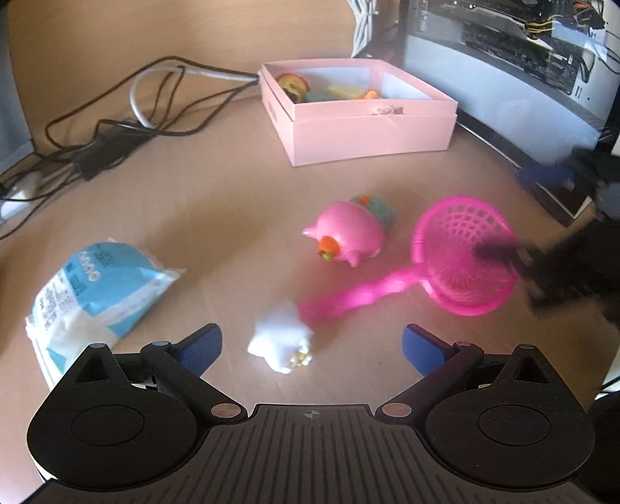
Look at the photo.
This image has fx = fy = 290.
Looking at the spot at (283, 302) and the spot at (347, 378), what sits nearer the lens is the spot at (347, 378).
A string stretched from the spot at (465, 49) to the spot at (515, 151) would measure nineteen centimetres.
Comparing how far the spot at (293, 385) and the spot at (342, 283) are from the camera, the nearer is the spot at (293, 385).
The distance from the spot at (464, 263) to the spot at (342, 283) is nine centimetres.
